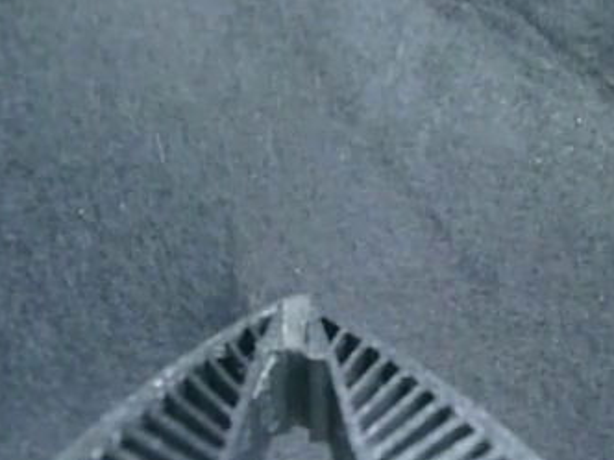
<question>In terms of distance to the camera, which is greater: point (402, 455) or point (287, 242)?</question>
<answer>point (287, 242)</answer>
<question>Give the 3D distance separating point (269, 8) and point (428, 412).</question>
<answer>96 millimeters</answer>
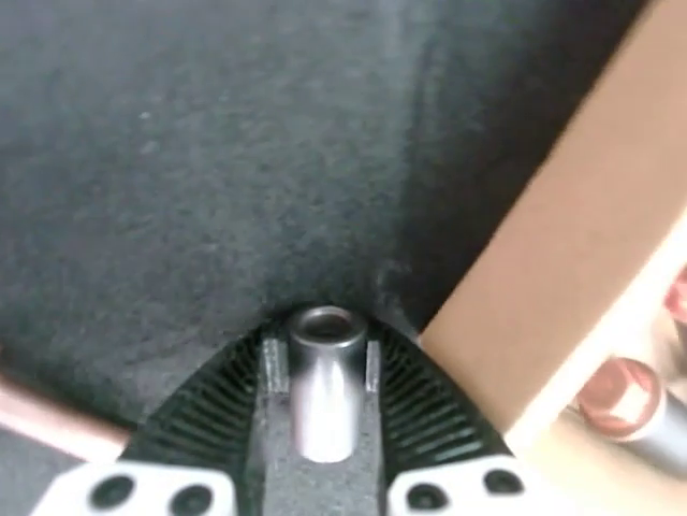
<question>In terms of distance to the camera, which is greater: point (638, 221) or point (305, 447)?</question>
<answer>point (305, 447)</answer>
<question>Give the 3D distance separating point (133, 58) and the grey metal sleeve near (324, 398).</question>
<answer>91 millimeters</answer>
